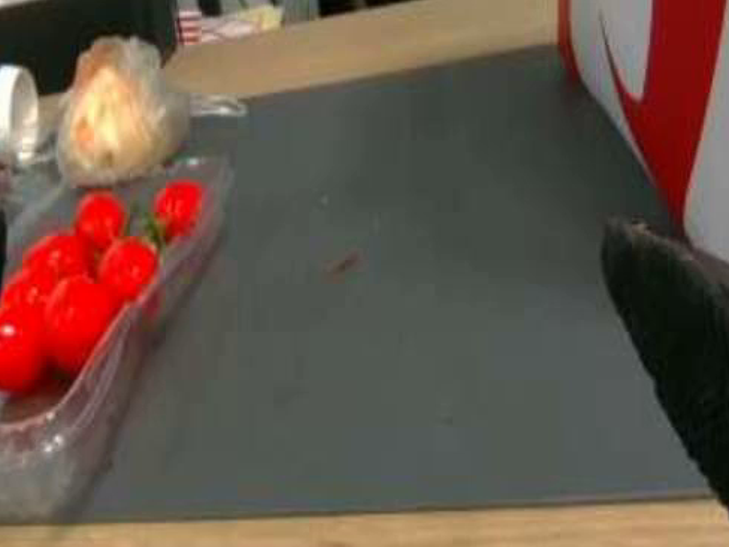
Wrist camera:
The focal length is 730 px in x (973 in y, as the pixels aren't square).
Estimate the real-world distance between the surface at (647, 265) and the plastic-wrapped tan ball located at (120, 106). (Unit: cm)
=> The distance of the surface at (647, 265) from the plastic-wrapped tan ball located at (120, 106) is about 40 cm.
I'd like to know the distance between the surface at (658, 353) and the surface at (619, 437). (Unit: cm)
=> The distance separating the surface at (658, 353) and the surface at (619, 437) is roughly 12 cm.
Tell me how far into the scene the plastic-wrapped tan ball located at (120, 106) sits, measured from the camera. (Unit: cm)
=> The z-distance from the camera to the plastic-wrapped tan ball located at (120, 106) is 46 cm.
How far is the surface at (278, 153) from where the picture was taken? (Unit: cm)
=> The camera sees the surface at (278, 153) at a depth of 47 cm.
Could you estimate how far the surface at (85, 328) is from the camera? (Unit: cm)
=> The camera sees the surface at (85, 328) at a depth of 27 cm.
